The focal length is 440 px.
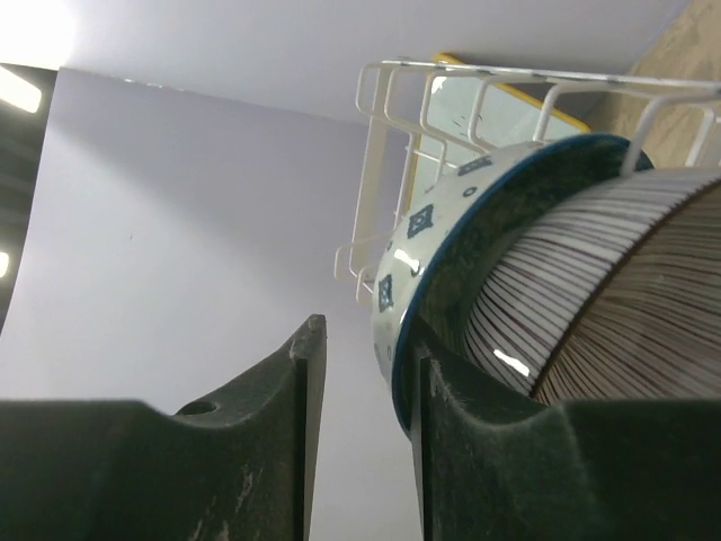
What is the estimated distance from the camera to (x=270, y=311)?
0.764 m

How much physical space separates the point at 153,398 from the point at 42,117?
1996mm

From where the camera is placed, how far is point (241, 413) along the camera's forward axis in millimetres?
70

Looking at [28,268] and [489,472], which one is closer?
[489,472]

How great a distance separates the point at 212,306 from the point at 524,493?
790 mm

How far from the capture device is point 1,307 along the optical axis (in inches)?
80.04

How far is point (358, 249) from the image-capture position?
340 mm

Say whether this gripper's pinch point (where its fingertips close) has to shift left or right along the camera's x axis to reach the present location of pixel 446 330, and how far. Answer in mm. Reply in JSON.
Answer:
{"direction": "right", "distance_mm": 24}

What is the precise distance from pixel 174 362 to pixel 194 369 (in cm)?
4.1

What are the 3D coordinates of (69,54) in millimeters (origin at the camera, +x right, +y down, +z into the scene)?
(-515, -382, 753)

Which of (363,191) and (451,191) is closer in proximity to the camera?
(451,191)

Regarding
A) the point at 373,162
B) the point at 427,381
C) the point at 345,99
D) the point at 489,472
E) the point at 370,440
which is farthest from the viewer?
the point at 370,440

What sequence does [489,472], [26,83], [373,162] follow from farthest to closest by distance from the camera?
1. [26,83]
2. [373,162]
3. [489,472]

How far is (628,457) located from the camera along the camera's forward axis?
0.105 ft

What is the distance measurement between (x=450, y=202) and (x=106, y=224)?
0.863 meters

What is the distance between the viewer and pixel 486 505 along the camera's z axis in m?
0.058

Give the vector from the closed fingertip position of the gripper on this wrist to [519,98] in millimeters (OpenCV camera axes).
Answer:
(162, -204, 316)

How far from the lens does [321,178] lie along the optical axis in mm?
767

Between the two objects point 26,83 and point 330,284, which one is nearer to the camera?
point 330,284

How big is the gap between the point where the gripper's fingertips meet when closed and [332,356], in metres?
0.608

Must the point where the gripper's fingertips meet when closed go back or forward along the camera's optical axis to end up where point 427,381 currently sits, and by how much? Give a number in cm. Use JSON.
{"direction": "back", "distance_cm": 5.2}

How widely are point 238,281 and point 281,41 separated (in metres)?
0.398

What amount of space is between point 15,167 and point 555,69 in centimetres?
240.9

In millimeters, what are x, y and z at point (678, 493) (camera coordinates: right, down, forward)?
(22, 15, 31)

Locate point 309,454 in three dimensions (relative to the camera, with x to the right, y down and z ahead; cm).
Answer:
(-1.4, 4.1, 10.3)

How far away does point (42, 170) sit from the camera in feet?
2.781

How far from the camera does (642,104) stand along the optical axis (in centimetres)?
37.3
